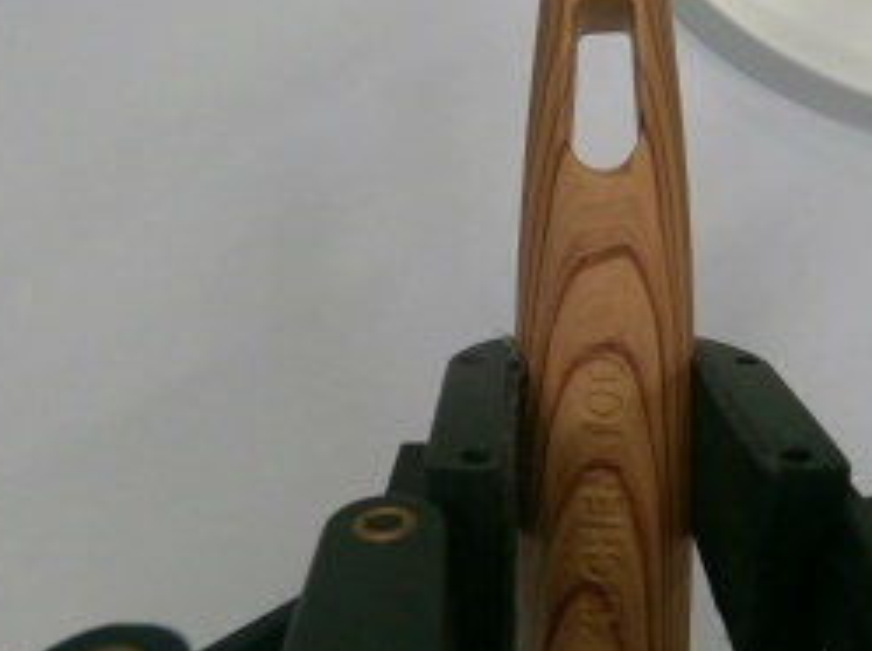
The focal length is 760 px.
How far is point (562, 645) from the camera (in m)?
0.092
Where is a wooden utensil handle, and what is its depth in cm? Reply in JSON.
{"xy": [604, 292], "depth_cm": 9.3}
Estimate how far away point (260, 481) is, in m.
0.168
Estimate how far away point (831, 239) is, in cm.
18.8
